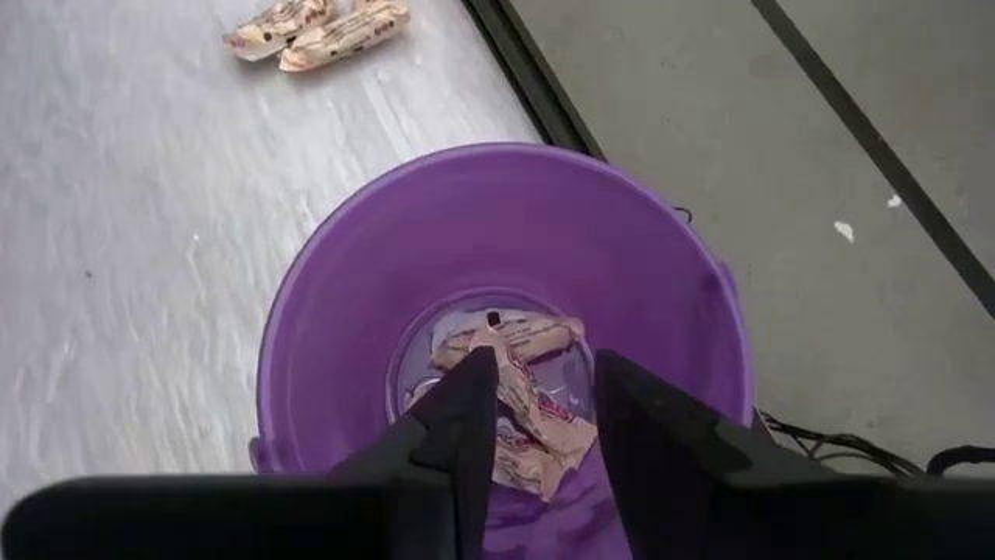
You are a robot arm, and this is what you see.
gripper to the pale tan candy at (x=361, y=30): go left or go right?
Left.
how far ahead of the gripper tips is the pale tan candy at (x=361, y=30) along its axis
24 cm.
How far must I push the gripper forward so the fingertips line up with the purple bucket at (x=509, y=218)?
11 cm.
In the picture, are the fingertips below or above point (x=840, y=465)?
Above.
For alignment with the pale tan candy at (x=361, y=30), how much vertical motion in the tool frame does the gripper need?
9 cm up.
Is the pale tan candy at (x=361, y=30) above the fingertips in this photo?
Yes.
